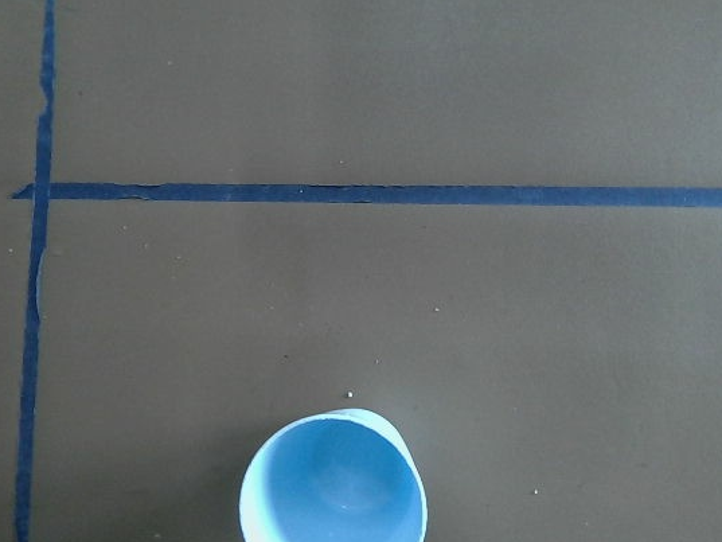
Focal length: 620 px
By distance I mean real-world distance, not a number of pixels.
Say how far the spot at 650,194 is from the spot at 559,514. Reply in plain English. It's about 0.172 m.
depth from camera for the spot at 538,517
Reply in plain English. It's roughly 0.322 m from the lens.
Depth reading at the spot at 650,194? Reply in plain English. Close to 0.325 m.
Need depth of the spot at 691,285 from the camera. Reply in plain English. It's roughly 0.320 m from the lens.
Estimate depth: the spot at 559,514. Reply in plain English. It's roughly 0.321 m from the lens.
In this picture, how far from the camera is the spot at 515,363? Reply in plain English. Its depth is about 0.328 m.
